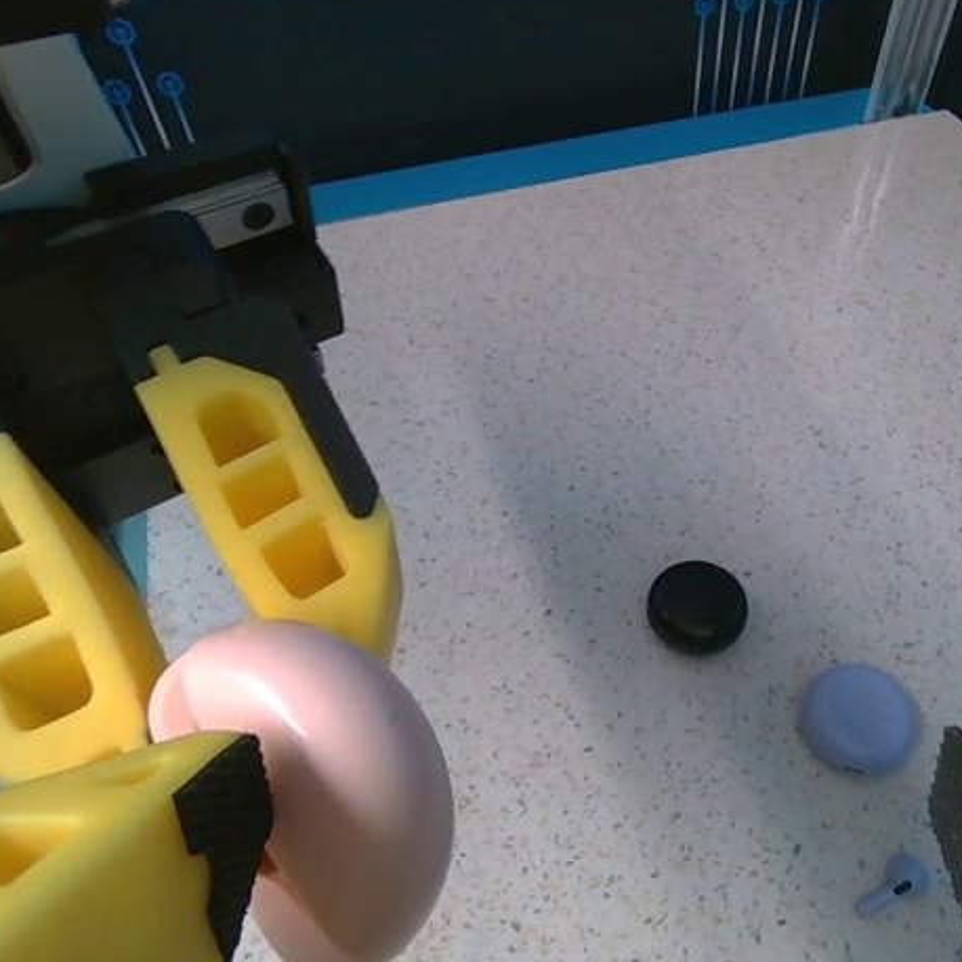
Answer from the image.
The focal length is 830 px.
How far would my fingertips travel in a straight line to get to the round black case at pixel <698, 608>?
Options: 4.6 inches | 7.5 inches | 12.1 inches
12.1 inches

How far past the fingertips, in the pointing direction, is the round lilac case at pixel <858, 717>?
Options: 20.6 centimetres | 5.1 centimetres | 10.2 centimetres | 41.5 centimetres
20.6 centimetres

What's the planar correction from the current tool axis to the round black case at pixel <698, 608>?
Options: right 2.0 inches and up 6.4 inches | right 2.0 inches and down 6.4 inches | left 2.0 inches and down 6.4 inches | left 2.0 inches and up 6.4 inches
right 2.0 inches and down 6.4 inches

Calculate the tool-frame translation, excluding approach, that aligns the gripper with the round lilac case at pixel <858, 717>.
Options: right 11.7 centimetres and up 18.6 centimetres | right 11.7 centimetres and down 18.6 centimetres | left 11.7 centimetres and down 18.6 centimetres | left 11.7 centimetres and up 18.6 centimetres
right 11.7 centimetres and down 18.6 centimetres

